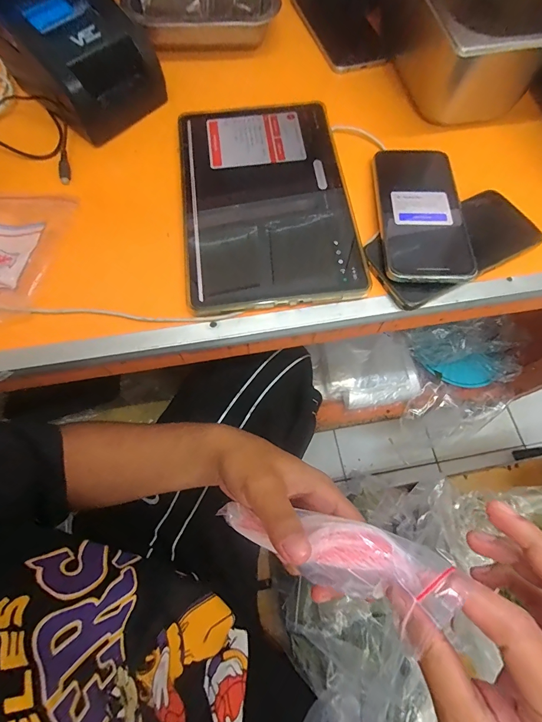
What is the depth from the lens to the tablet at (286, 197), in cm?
35.6
